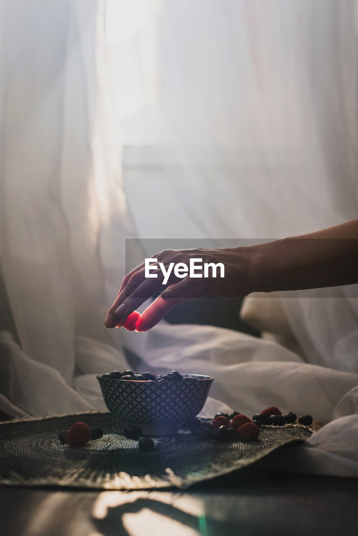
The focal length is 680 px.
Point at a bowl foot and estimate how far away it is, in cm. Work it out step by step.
Position in the image: (157, 429)
Opposite edges: (125, 423), (177, 430)
Apparent span = √((177 - 125)² + (430 - 423)²) = 52 px
Real span ≈ 5.4 cm
Depth = focal length × real span / apparent span = 680 × 5.4 / 52 = 70.6 cm
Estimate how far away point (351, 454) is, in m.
0.65
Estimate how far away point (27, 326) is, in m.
0.97
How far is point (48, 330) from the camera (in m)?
0.98
